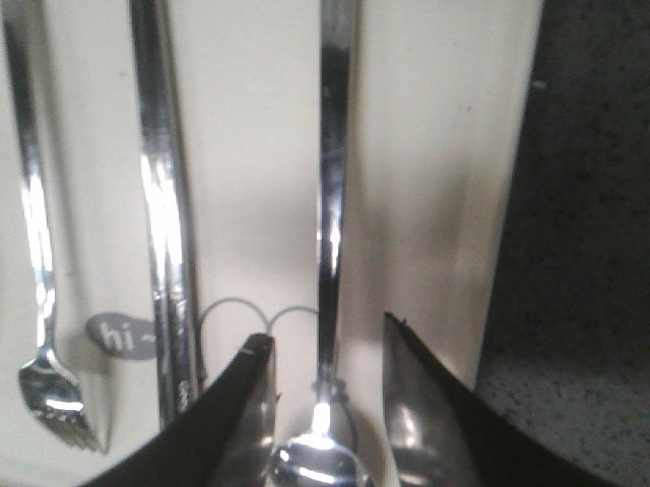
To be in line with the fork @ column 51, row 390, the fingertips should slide 3.7 inches to the left.
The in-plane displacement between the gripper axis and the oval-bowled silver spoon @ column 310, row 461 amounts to 0.3 inches to the left and 2.3 inches down.
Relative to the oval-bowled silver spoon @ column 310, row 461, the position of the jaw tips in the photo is higher.
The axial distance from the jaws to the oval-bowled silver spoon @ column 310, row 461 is 1.3 inches.
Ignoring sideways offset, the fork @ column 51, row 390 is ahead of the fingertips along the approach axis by 1.6 inches.
